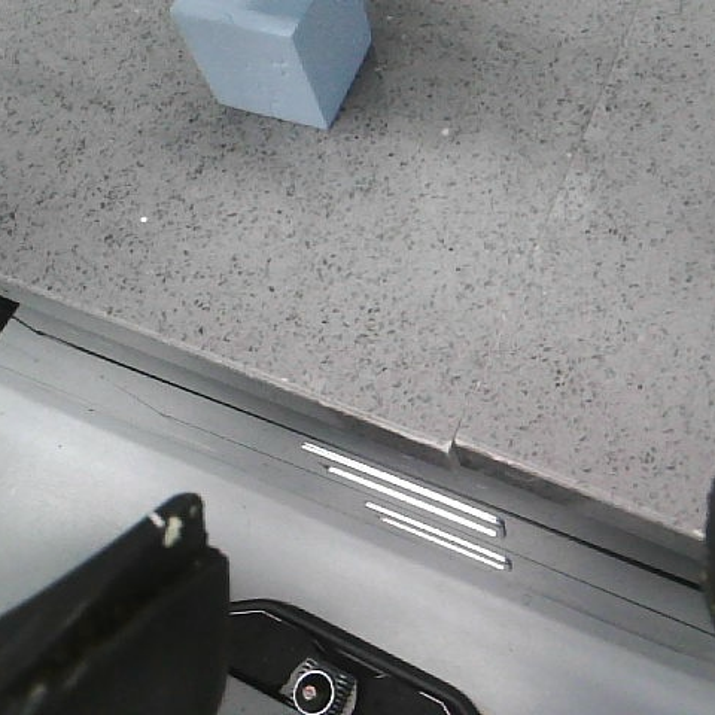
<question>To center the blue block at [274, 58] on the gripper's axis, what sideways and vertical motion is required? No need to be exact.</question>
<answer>left by 77 mm and up by 73 mm</answer>
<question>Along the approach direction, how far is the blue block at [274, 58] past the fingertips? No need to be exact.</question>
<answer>around 241 mm</answer>
